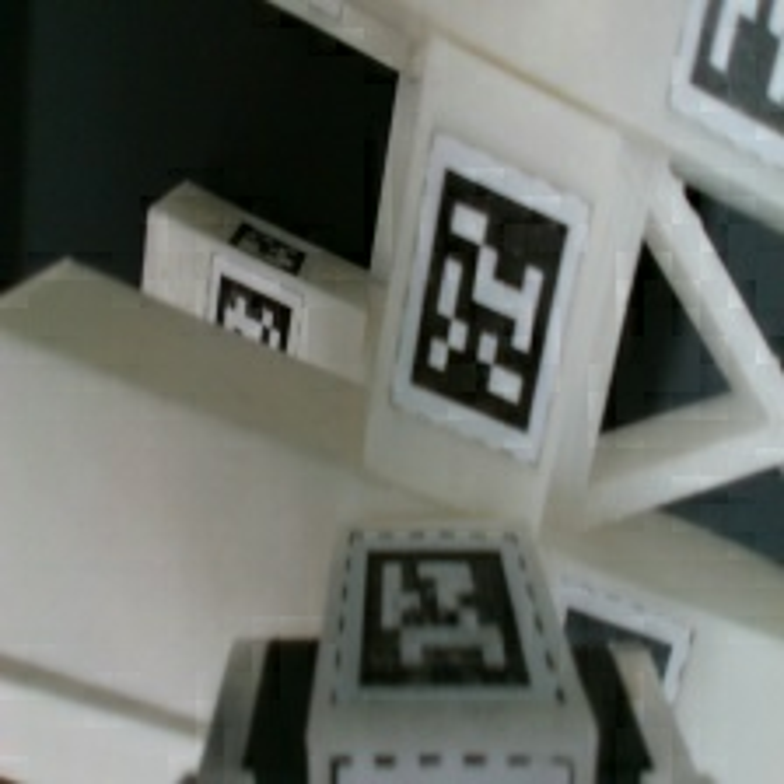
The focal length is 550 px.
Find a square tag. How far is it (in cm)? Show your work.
Position in the image: (498, 250)
Endpoints: (411, 283), (565, 316)
Size in pixels = sqrt((565 - 411)^2 + (316 - 283)^2) = 157 px
Physical size ≈ 2.5 cm
Depth = focal length * physical size / size in pixels = 550 * 2.5 / 157 = 8.8 cm
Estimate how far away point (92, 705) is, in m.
0.09
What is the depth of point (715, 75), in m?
0.08
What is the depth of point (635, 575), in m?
0.10
